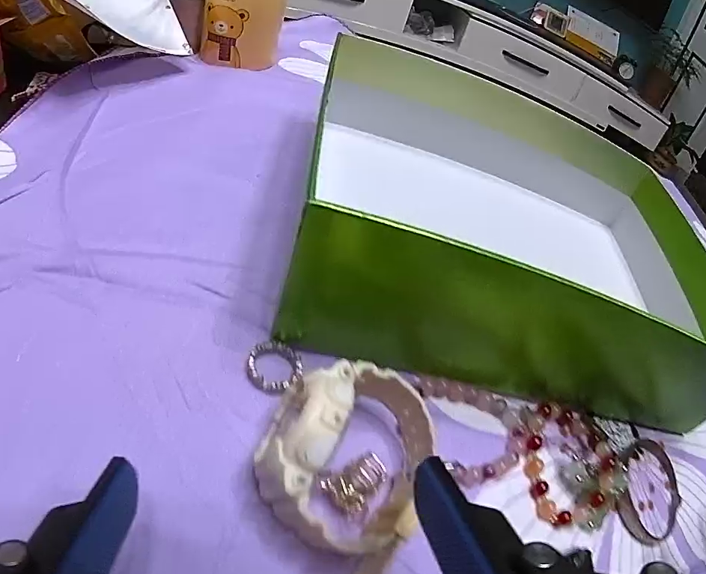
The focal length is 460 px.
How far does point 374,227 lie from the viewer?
143mm

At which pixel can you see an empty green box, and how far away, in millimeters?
(498, 309), 166 millimeters

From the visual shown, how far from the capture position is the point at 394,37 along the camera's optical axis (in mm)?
1695

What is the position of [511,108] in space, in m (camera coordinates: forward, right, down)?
(0.308, 0.120, -0.132)

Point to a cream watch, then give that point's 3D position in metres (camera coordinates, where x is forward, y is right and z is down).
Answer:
(312, 443), at (0.125, -0.011, 0.044)

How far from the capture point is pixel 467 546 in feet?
0.254

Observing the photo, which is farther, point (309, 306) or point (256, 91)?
point (256, 91)

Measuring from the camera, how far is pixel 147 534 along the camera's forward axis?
123 mm

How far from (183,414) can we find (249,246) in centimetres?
9.4

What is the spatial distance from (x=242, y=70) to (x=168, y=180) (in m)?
0.180

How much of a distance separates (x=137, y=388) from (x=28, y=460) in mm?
51

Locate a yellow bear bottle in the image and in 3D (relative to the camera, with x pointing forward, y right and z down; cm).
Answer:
(243, 1), at (32.2, -7.8, -24.0)

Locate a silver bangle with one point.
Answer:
(653, 492)

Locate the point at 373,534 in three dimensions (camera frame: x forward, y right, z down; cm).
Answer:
(13.8, 0.9, 8.2)

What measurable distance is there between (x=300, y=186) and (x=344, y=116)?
0.091 metres

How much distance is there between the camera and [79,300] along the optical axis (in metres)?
0.172

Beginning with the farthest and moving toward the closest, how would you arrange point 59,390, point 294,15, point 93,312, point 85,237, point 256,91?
point 294,15 > point 256,91 > point 85,237 > point 93,312 > point 59,390

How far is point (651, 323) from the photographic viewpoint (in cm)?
16.3

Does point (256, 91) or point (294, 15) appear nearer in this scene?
point (256, 91)

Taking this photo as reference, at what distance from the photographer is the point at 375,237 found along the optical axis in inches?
5.73

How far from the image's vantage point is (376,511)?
15.1 cm
